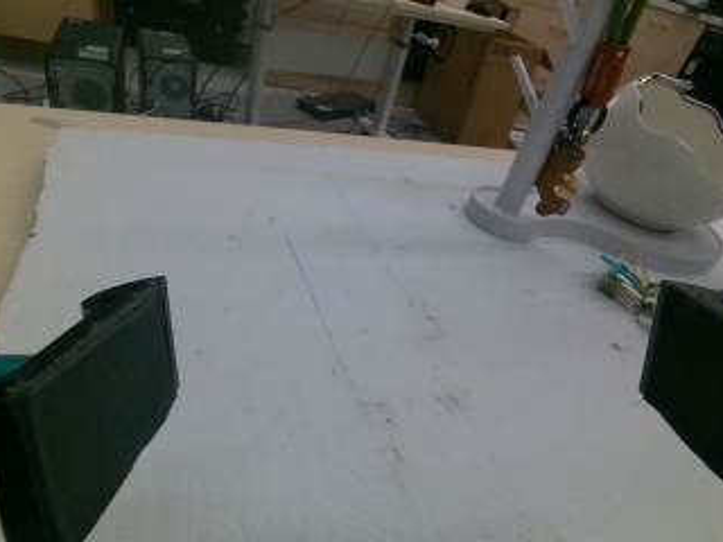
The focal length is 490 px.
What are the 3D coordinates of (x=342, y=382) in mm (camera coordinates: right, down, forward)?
(-8, 49, 214)

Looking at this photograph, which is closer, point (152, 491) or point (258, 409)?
point (152, 491)

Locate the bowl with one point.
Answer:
[672,159]

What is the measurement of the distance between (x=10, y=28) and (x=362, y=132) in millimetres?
1462

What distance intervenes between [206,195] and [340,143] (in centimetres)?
20.3

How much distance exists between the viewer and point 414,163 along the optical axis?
0.431 metres

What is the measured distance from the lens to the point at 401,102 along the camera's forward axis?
2.732 metres

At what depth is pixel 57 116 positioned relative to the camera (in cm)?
38.6

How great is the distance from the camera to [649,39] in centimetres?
281.2

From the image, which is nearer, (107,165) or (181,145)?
(107,165)

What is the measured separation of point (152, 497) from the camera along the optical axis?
157 millimetres

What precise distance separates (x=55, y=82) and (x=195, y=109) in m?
0.411

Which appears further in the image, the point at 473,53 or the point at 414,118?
the point at 414,118

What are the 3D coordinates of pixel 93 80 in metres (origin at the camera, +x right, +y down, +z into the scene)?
(-0.702, -0.501, 1.266)

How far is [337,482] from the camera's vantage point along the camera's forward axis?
0.177 meters

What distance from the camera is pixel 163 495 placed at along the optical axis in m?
0.158

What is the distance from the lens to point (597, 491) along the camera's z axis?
0.201 metres

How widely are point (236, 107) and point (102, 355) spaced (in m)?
2.136
